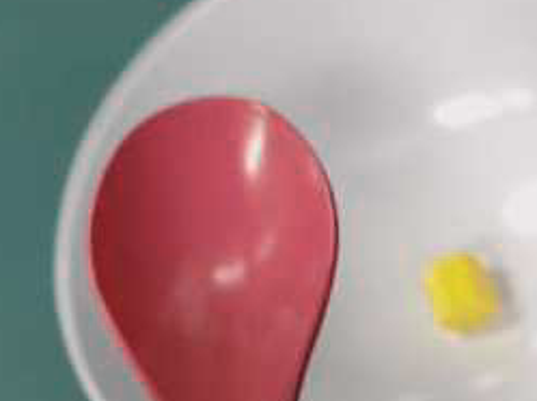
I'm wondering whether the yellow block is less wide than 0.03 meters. yes
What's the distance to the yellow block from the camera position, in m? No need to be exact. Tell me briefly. I'd say 0.33 meters.
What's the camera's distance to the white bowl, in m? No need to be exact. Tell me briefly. I'd estimate 0.35 meters.
